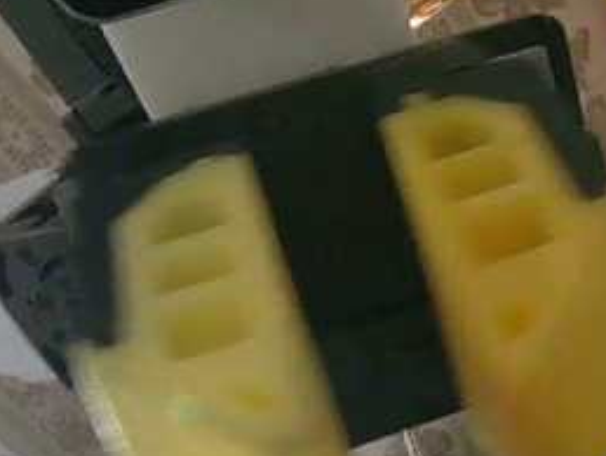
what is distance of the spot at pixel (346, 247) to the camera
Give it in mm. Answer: 140 millimetres
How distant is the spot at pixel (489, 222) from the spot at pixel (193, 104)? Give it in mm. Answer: 77 millimetres
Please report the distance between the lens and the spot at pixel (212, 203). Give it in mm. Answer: 132 millimetres
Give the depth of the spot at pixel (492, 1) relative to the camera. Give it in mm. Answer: 652 millimetres
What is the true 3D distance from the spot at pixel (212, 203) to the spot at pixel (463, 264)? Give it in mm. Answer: 39 millimetres
